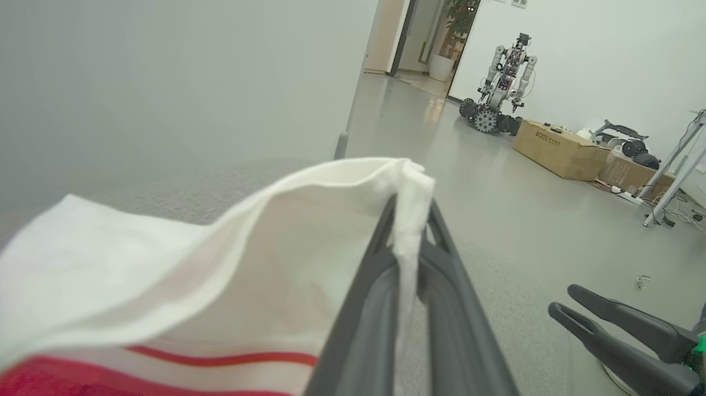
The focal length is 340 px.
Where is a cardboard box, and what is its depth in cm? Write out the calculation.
Position in the image: (561, 152)
Endpoints: (520, 131), (599, 171)
Size in the image = sqrt((599 - 520)^2 + (171 - 131)^2) = 89 px
Physical size: about 62.0 cm
Distance = focal length * physical size / size in the image = 340 * 62.0 / 89 = 236.9 cm
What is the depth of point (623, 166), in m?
2.306
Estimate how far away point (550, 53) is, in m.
2.989
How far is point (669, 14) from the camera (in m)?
2.586
